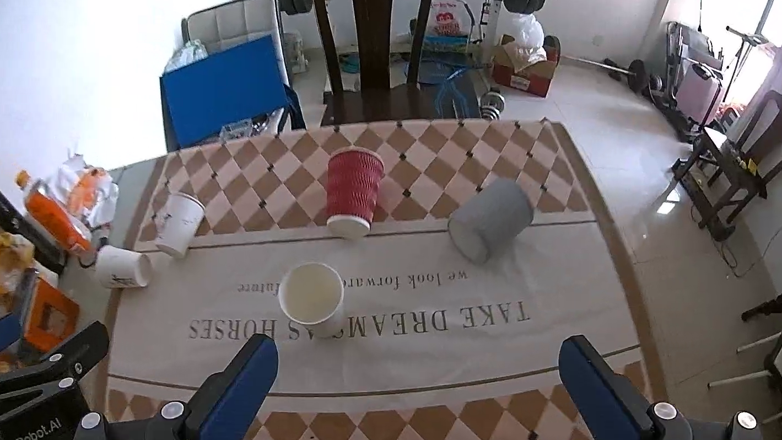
If a tool sweeps the grey cup at (490, 220) leftward in the camera image, does the grey cup at (490, 220) get closer to the red ribbed cup at (354, 193)? Answer in JSON. -> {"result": "yes"}
If the arm on the image's left takes whichever of the two is further left, which does it take, the grey cup at (490, 220) or the white cup at (312, 294)? Answer in JSON. -> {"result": "the white cup"}
